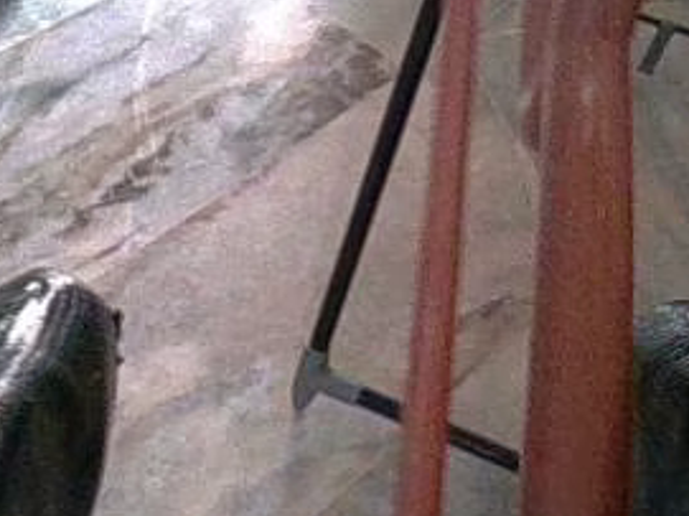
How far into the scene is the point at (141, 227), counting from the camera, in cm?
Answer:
~94.6 cm.
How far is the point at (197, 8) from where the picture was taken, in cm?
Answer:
~111.8 cm.
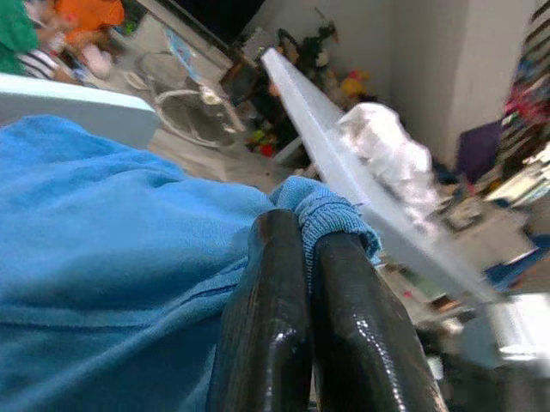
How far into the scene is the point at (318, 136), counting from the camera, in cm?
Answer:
~71.3 cm.
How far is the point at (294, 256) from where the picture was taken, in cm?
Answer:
~7.0 cm.
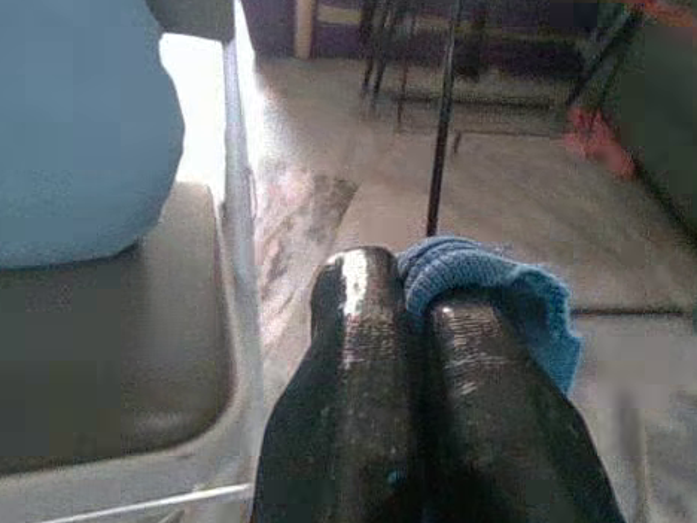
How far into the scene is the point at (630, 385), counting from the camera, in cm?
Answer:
~98.8 cm.
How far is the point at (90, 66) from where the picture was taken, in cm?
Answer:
~45.5 cm.
